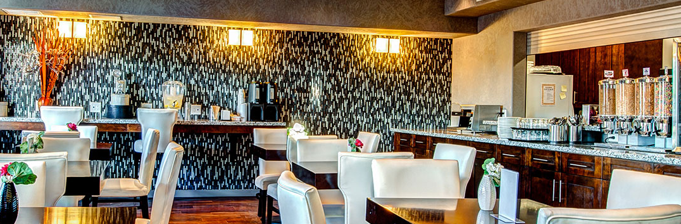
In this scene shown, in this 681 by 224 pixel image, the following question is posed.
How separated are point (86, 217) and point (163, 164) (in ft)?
3.74

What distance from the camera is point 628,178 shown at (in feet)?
9.46

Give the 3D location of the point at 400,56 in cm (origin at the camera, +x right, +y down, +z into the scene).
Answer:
(76, -72, 852)

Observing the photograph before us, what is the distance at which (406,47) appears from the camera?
28.0 ft

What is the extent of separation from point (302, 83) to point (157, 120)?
2297 mm

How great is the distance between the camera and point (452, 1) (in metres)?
7.74

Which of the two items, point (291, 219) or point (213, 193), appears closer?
point (291, 219)

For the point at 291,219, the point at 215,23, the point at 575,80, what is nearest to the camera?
the point at 291,219

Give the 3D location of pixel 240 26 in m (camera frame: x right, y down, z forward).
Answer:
(-1.19, -1.01, 7.64)

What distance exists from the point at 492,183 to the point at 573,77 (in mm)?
6579

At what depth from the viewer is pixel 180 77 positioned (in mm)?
7560

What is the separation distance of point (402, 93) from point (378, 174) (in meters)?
5.53

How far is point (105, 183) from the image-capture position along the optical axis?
187 inches

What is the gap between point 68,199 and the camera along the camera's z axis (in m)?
4.16

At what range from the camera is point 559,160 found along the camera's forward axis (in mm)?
5021

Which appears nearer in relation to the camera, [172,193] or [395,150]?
[172,193]

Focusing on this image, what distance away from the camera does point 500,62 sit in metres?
7.58

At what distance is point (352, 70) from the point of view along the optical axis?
27.3 feet

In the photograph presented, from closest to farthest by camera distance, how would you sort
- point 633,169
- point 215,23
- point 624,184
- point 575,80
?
point 624,184 → point 633,169 → point 215,23 → point 575,80

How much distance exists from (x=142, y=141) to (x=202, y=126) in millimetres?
845

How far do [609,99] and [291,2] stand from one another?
3527 mm

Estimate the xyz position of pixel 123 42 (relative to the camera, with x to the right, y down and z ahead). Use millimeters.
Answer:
(-2512, -797, 7333)

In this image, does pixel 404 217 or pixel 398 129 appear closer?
pixel 404 217
